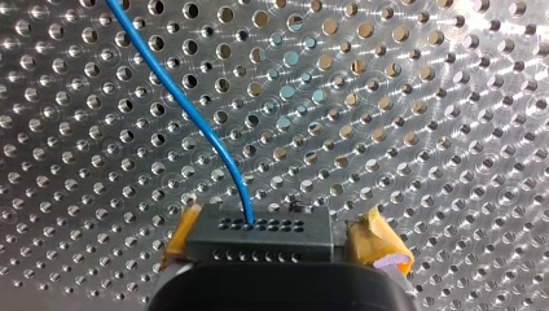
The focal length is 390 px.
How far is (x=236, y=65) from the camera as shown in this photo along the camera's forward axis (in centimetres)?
23.5

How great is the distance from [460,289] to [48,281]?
30.9cm

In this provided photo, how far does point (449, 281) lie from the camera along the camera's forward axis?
280 millimetres

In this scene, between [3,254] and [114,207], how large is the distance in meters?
0.10

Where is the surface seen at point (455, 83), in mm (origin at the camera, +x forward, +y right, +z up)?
(231, 106, 49)

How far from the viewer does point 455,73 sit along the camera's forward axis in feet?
0.75

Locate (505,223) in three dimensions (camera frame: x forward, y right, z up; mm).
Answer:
(261, 153, -38)

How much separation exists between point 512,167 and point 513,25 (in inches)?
3.41

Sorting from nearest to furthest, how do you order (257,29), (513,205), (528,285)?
(257,29) → (513,205) → (528,285)

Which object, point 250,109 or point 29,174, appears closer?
point 250,109

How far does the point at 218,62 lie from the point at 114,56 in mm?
63

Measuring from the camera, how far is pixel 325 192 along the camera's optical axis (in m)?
0.26

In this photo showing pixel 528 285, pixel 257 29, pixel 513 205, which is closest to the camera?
pixel 257 29

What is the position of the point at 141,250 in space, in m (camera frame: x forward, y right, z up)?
(0.286, -0.098, -0.062)

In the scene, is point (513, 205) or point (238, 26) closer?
point (238, 26)

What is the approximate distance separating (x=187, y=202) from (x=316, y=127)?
10.3cm

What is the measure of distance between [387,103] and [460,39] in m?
0.05

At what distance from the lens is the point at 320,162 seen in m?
0.25

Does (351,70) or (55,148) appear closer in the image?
(351,70)

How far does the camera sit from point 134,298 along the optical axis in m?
0.30

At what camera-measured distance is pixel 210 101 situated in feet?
0.80

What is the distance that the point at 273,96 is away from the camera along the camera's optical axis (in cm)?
24.0

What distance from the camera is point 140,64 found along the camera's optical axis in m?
0.24
